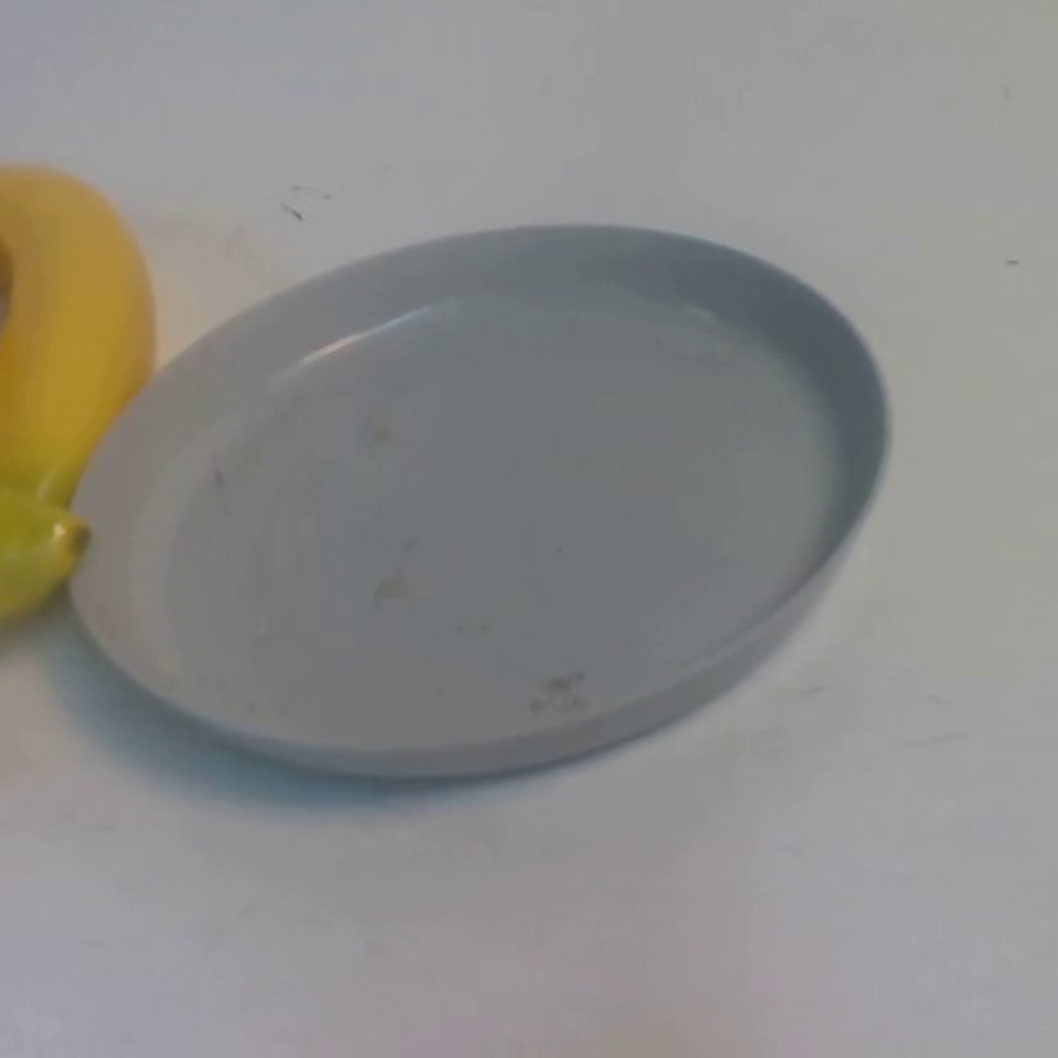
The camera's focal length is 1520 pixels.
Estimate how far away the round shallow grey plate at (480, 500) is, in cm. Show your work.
Real span ≈ 18.1 cm
Opposite edges: (76, 501), (868, 501)
Apparent span = 868 − 76 = 792 px
Distance = focal length × real span / apparent span = 1520 × 18.1 / 792 = 34.7 cm
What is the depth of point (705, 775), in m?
0.29
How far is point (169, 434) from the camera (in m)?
0.37
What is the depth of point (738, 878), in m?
0.28
